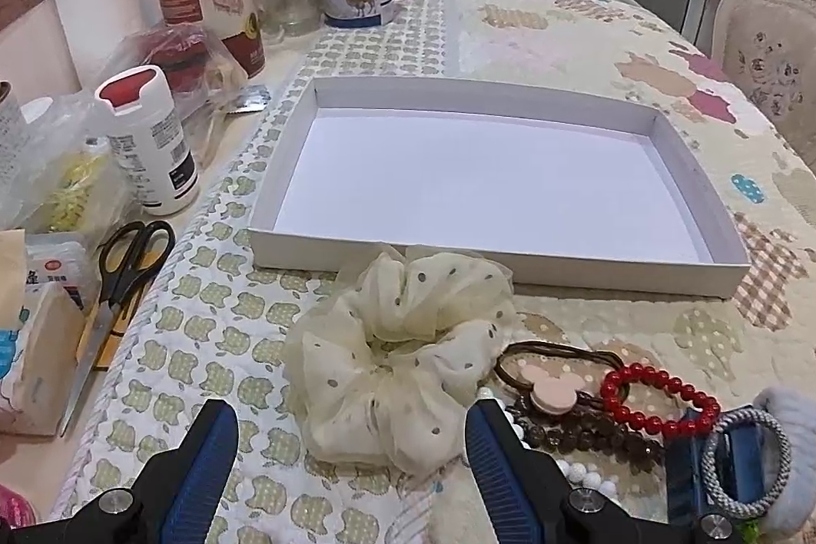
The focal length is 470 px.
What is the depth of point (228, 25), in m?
0.433
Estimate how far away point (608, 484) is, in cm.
19.0
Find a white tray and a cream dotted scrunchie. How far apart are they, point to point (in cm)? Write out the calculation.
White tray: at (494, 171), depth ≈ 34.5 cm
Cream dotted scrunchie: at (400, 350), depth ≈ 23.3 cm
Offset in the image plane ≈ 14.8 cm
Depth offset = 34.5 − 23.3 = 11.2 cm
Distance = √(offset in the image plane² + depth offset²) = √(14.8² + 11.2²) = 18.6 cm
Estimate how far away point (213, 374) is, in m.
0.250
